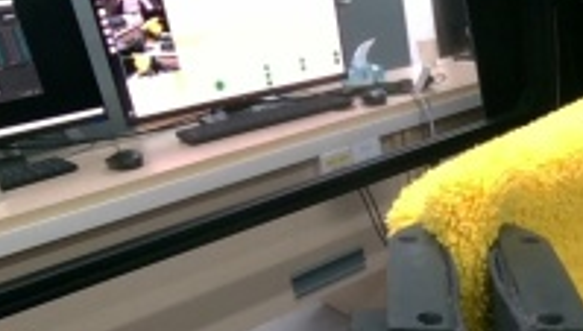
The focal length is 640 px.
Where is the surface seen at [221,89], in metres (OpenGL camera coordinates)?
(-0.171, 0.190, -1.714)

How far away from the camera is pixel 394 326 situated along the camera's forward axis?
0.252 ft

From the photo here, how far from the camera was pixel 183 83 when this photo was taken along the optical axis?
5.499 ft

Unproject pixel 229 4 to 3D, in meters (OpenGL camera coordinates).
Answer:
(-0.143, 0.395, -1.685)

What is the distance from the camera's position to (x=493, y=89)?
1368mm

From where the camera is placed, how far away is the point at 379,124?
152.2 centimetres

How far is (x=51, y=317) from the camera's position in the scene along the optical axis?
127.2 centimetres

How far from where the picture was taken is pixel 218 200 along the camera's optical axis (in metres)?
1.36

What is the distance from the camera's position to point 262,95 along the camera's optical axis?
1.76 meters

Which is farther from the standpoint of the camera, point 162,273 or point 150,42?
point 150,42

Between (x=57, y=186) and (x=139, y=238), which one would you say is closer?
(x=139, y=238)

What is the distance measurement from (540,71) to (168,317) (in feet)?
3.15

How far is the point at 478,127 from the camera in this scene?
1.27 metres

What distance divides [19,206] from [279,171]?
19.83 inches

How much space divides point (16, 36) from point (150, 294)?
2.132 feet

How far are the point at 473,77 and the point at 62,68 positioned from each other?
1.02 metres

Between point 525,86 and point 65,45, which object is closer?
point 525,86

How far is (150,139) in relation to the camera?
164.6 centimetres

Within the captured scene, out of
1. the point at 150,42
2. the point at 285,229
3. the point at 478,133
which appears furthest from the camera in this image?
the point at 150,42

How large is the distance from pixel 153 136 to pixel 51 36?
1.014 feet

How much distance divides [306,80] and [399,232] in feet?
5.63

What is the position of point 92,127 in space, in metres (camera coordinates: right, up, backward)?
(-0.481, 0.087, -1.693)

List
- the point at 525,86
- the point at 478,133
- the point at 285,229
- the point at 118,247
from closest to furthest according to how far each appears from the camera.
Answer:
the point at 118,247
the point at 478,133
the point at 525,86
the point at 285,229
